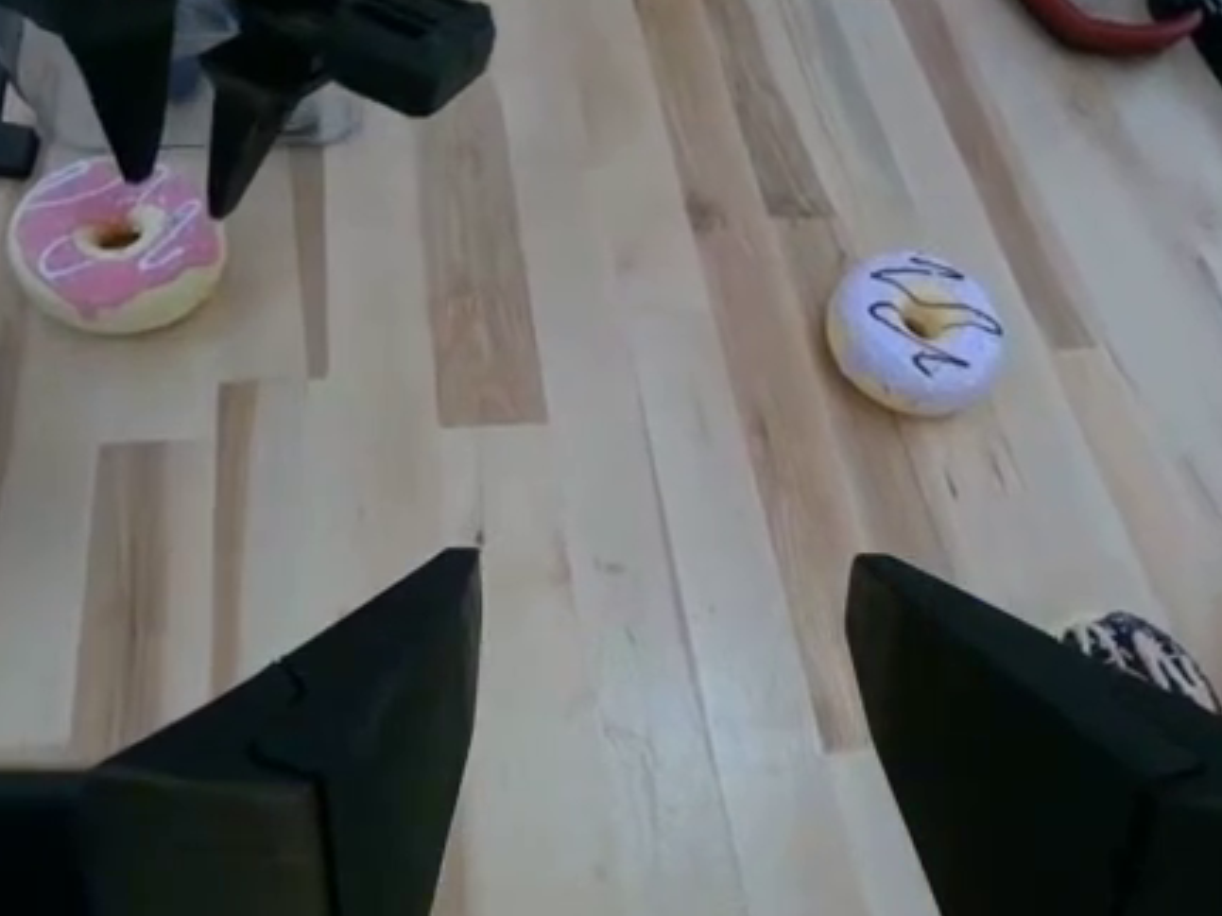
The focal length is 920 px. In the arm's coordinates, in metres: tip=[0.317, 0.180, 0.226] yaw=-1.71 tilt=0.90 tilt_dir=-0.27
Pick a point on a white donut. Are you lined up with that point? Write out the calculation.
White donut: pixel (911, 316)
Where the gripper would land, going straight down: (502, 839)
Offset right in the image: about 0.181 m
Offset up in the image: about 0.228 m
Image right, in the arm's axes = (cos(yaw), sin(yaw)) = (cos(-1.71), sin(-1.71)) = (-0.139, -0.990)
Image up, in the arm's axes = (-sin(yaw), cos(yaw)) = (0.990, -0.139)
Move = offset right * image right + offset up * image up = 0.181 * (-0.139, -0.990) + 0.228 * (0.990, -0.139) = (0.201, -0.211) m
New position = tip + move = (0.317, 0.180) + (0.201, -0.211) = (0.518, -0.031) m
Length of the move = sqrt(0.201^2 + (-0.211)^2) = 0.291 m
Lined up (within 0.02 m)? 0.291 >= 0.02, so no
